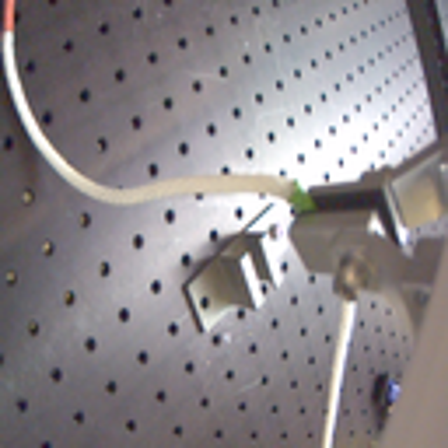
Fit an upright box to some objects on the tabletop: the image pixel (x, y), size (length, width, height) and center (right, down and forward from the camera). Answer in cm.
metal bracket: [243, 271], [10.0, 4.5, 2.9], [2.5, 2.5, 25.5] cm

